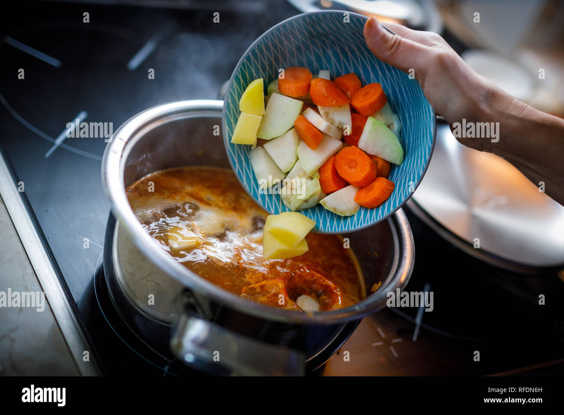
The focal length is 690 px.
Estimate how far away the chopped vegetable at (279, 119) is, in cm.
47.0
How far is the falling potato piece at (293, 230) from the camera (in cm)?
44.9
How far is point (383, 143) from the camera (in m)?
0.46
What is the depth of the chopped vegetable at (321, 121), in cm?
46.4
